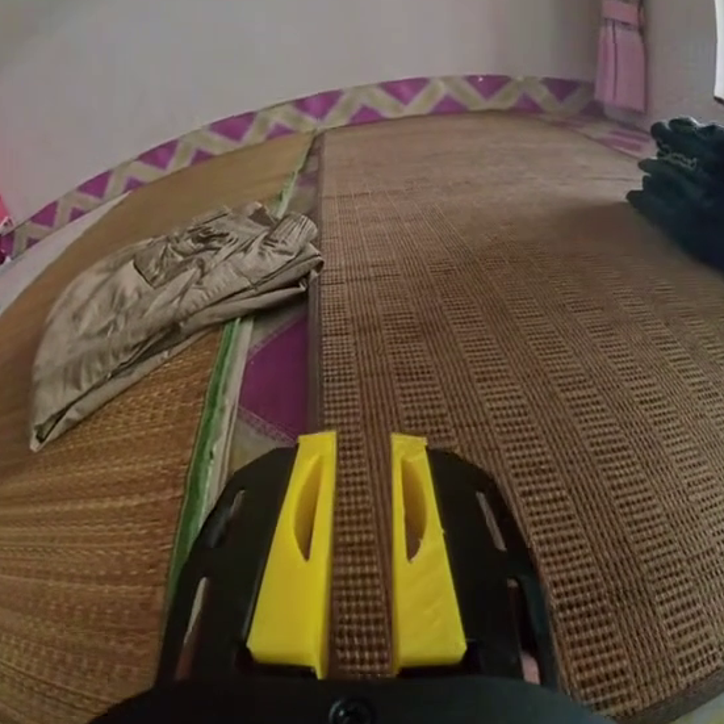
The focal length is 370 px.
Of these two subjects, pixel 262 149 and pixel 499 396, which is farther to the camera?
pixel 262 149

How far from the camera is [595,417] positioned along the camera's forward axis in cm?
27.2

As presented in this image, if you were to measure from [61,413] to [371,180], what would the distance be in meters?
0.76

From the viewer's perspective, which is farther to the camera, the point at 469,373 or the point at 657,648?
the point at 469,373

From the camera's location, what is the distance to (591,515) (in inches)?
8.39

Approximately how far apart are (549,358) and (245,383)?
1.017ft

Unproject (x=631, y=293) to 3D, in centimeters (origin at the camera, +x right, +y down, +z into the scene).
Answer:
(33.0, -9.8, 39.0)

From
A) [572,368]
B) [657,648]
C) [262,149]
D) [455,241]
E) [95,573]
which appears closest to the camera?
[657,648]

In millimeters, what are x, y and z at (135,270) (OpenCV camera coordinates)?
(-358, -160, 530)

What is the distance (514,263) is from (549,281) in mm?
56

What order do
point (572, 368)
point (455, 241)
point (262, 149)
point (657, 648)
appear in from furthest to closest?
point (262, 149), point (455, 241), point (572, 368), point (657, 648)

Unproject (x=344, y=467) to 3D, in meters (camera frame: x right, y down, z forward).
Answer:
(-0.013, 0.079, 0.273)

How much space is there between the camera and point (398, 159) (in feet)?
3.13

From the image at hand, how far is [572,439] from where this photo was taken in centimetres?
26.1

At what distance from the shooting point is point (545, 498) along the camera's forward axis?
0.753 feet

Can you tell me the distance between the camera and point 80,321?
1.462 ft

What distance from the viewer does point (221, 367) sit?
1.208ft

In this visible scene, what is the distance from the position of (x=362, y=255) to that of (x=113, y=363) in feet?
1.13

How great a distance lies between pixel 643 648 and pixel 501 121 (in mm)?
1767

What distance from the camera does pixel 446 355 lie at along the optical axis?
351mm

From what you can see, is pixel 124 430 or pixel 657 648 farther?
pixel 124 430

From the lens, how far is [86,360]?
13.61 inches

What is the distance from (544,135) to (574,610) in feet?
4.77
